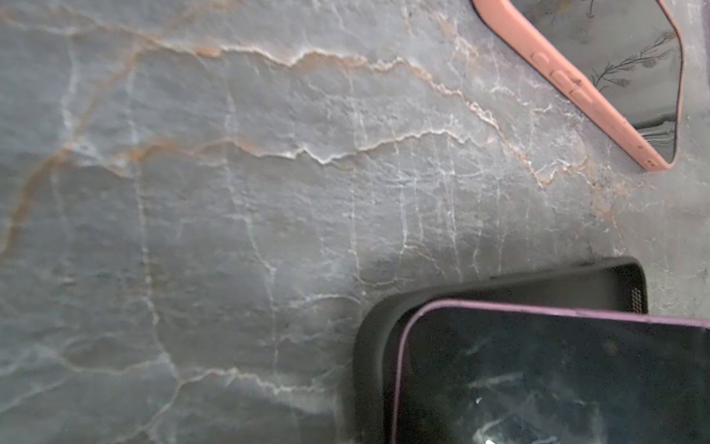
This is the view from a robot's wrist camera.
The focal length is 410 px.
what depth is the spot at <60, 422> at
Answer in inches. 2.9 inches
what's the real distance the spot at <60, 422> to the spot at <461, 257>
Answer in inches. 3.9 inches
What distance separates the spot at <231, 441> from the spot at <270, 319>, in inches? 0.9 inches
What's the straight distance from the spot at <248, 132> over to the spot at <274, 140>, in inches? 0.2 inches
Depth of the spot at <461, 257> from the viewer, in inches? 4.8 inches
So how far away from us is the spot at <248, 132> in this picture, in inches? 3.7 inches
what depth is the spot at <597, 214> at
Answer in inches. 6.5 inches
